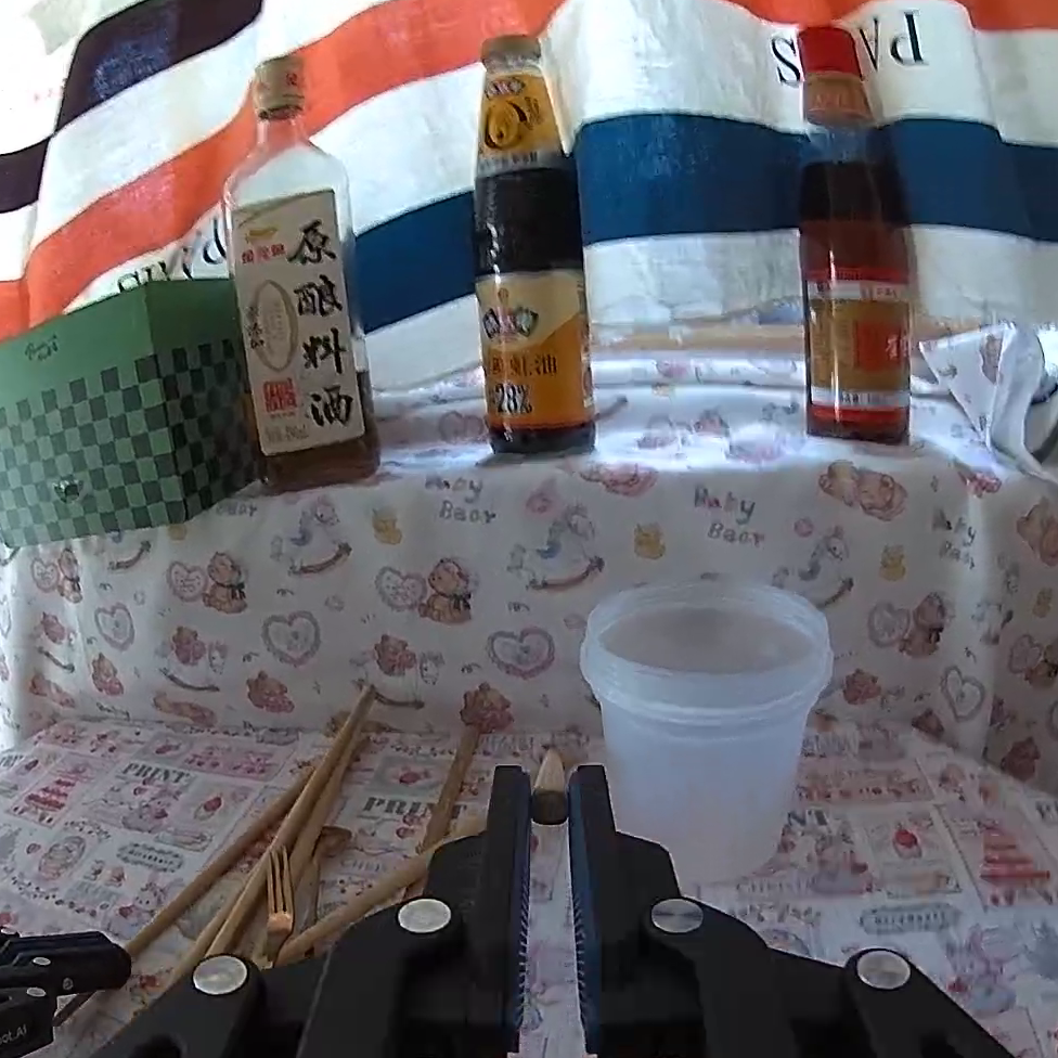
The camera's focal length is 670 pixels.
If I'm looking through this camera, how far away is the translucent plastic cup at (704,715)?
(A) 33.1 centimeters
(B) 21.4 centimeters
(B)
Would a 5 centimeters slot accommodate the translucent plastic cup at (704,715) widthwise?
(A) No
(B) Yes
(A)
